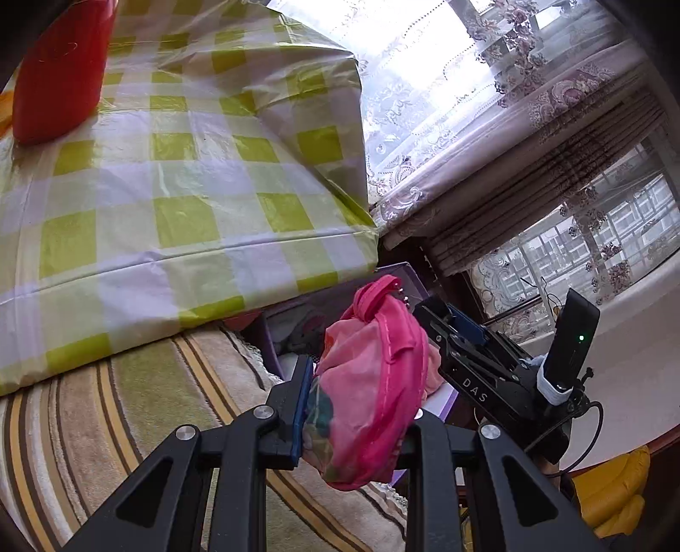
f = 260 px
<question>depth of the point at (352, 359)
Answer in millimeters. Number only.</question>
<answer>86</answer>
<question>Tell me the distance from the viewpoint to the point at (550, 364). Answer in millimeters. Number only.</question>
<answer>123</answer>
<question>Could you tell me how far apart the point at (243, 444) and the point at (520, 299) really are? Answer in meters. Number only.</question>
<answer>2.024</answer>
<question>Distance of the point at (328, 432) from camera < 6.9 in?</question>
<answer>yes</answer>
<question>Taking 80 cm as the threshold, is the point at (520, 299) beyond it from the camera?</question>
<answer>yes</answer>
